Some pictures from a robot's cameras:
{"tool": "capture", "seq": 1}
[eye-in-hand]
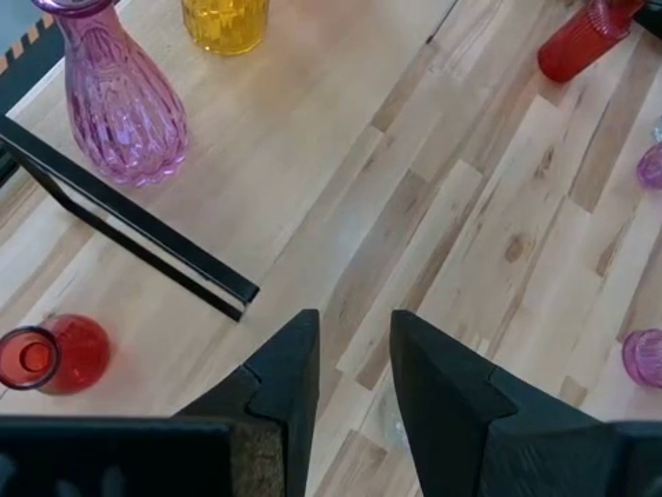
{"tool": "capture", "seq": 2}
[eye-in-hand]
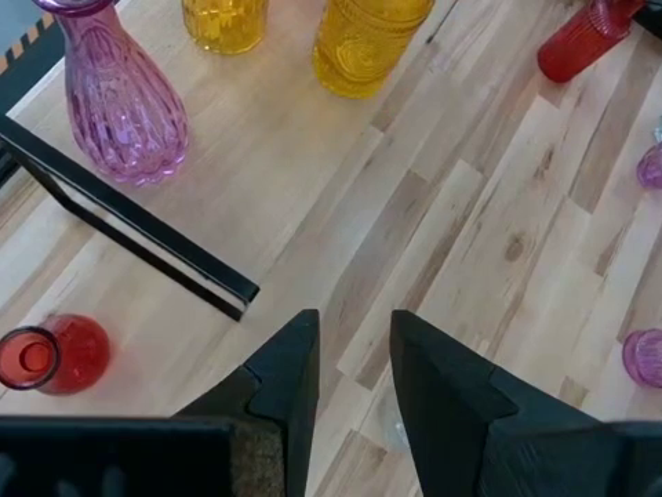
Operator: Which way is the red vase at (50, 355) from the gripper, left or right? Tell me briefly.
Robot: From what I can see, left.
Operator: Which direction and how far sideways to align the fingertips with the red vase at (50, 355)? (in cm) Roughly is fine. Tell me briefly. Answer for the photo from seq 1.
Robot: Close to 20 centimetres left.
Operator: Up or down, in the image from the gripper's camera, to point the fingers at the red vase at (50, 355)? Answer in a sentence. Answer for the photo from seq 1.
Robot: Go down.
